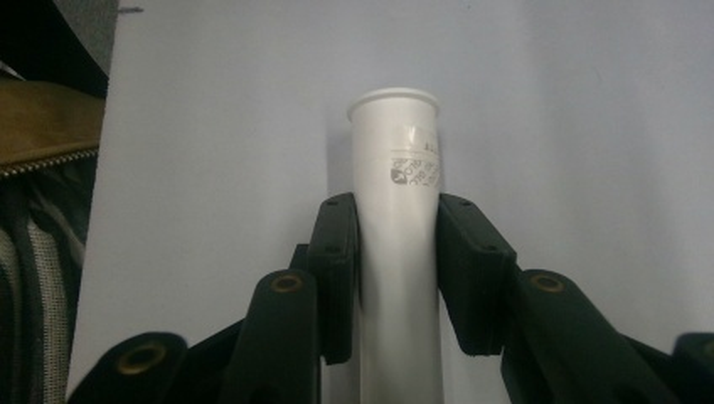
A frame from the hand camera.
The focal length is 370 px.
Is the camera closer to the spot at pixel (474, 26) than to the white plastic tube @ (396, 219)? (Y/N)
N
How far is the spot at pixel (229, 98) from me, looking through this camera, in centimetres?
About 12.2 cm.
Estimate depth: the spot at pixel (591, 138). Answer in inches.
About 4.7 in.
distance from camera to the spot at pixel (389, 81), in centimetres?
Close to 12.4 cm.
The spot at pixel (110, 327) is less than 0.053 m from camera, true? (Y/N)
N
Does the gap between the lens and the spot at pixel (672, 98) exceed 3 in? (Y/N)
Y
